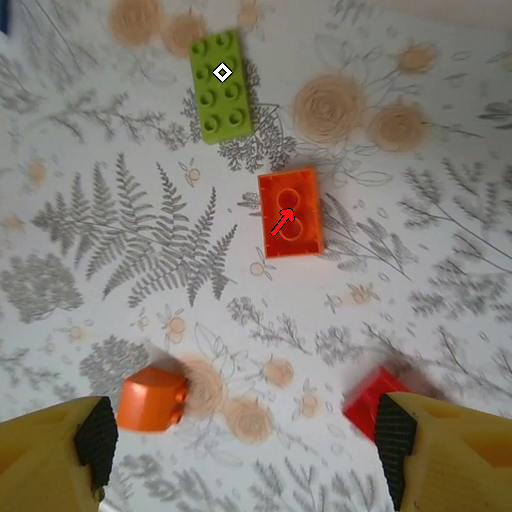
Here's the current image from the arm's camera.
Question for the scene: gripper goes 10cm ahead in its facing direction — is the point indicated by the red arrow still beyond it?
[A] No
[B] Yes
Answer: [B]
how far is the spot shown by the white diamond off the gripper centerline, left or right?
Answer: left 1.1cm
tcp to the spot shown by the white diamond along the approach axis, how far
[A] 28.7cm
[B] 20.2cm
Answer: [B]
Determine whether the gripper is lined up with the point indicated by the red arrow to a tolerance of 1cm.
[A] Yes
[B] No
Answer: [B]
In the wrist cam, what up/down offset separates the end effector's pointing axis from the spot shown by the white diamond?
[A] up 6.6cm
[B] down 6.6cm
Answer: [A]
